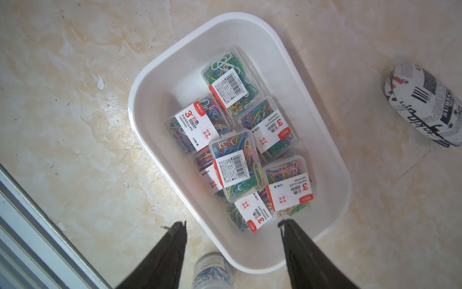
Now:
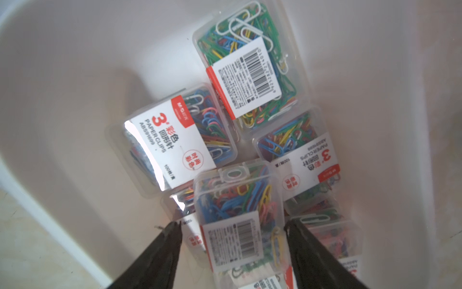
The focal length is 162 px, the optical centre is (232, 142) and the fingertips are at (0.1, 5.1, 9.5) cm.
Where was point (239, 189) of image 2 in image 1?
[232, 141]
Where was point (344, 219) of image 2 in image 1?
[296, 156]
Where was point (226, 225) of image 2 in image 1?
[227, 158]
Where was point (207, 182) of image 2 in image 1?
[215, 140]
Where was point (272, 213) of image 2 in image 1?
[252, 156]
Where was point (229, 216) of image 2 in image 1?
[228, 153]
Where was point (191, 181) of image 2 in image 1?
[207, 146]
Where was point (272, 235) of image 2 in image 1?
[254, 168]
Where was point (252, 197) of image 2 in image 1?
[239, 144]
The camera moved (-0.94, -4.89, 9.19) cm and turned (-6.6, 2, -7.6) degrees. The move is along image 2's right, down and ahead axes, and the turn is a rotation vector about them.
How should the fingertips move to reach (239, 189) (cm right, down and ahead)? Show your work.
In image 1: (232, 141)
Lens distortion: small
Without the rotation = (232, 141) rotated by (6.6, -2, 7.6) degrees = (228, 122)
Parallax in y = 122 - 189 = -67 px
Pixels from centre = 122 - 142 = -20 px
Depth = (focal length * move down - pixels from centre * move ahead) / parallax = (162 * (-4.89) - (-20) * 9.19) / (-67) = (-792.18 - (-183.8)) / (-67) = -608.38 / (-67) = 9.1 cm
Right of the camera: about 0.4 cm
Down from the camera: about 2.4 cm
From the fingertips = (right, down, depth) - fingertips = (0.4, 2.4, 9.1) - (0.1, 5.1, 9.5) = (0.3, -2.7, -0.4) cm
Between the fingers? no
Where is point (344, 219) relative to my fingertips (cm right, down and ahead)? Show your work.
In image 1: (296, 156)
Lens distortion: small
Without the rotation = (296, 156) rotated by (6.6, -2, 7.6) degrees = (288, 145)
Parallax in y = 145 - 219 = -74 px
Pixels from centre = 145 - 142 = 3 px
Depth = (focal length * move down - pixels from centre * move ahead) / parallax = (162 * (-4.89) - 3 * 9.19) / (-74) = (-792.18 - 27.57) / (-74) = -819.75 / (-74) = 11.1 cm
Right of the camera: about 7.7 cm
Down from the camera: about 4.9 cm
From the fingertips = (right, down, depth) - fingertips = (7.7, 4.9, 11.1) - (0.1, 5.1, 9.5) = (7.6, -0.2, 1.6) cm
Between the fingers? no
